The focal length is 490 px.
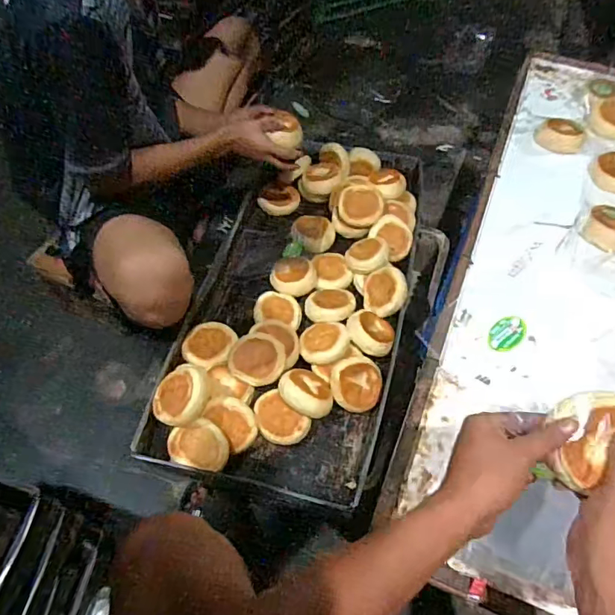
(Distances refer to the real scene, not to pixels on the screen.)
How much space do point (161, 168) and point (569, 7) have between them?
6.666 ft

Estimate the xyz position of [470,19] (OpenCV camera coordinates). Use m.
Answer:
(0.506, -0.893, 1.506)

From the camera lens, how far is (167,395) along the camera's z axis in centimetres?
77.9

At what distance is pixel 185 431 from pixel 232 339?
188mm

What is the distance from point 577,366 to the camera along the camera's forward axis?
72.4cm

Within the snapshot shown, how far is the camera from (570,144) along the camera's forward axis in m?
1.028

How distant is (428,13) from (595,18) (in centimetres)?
98.4

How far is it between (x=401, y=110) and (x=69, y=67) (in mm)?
1159

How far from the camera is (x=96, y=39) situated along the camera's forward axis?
737mm

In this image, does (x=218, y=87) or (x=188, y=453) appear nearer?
(x=188, y=453)

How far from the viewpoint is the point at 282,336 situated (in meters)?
0.881

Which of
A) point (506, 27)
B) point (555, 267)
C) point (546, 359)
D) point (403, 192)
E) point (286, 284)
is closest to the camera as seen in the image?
point (546, 359)

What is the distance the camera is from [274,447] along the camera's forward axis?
801mm

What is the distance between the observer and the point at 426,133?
1.600 metres

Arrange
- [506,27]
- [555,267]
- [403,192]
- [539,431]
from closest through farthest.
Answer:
[539,431] → [555,267] → [403,192] → [506,27]

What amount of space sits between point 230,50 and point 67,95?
0.490 metres

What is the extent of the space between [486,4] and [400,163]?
1.726 feet

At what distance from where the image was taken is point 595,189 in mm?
936

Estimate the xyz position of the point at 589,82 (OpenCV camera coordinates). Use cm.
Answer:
(67.8, -54.0, 116.4)

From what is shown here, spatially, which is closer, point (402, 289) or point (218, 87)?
point (402, 289)

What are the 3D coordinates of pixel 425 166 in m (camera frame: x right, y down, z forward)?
(0.387, -0.460, 1.587)

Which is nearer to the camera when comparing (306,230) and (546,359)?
(546,359)

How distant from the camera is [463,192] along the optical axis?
154.0 cm
